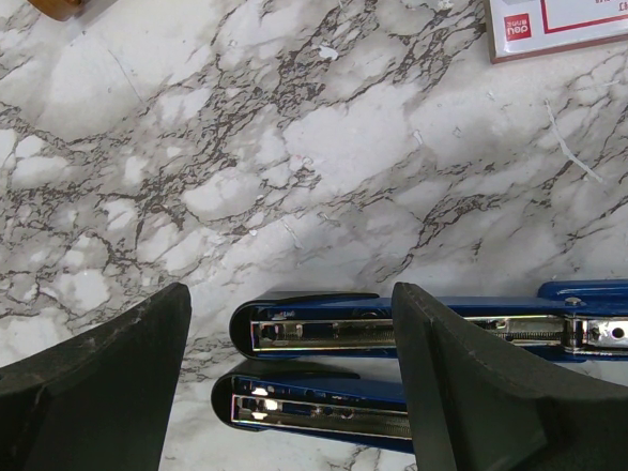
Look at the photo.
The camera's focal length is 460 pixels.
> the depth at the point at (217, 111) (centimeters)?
Close to 22.5 centimeters.
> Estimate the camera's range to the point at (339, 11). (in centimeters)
It's about 21.1 centimeters away.
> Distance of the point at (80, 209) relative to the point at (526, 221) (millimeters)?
Straight line: 220 millimeters.
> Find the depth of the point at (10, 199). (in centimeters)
Estimated at 24.8 centimeters.
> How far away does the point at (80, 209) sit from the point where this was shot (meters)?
The camera is 0.242 meters from the point at (80, 209).
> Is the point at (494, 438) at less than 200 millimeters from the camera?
Yes.
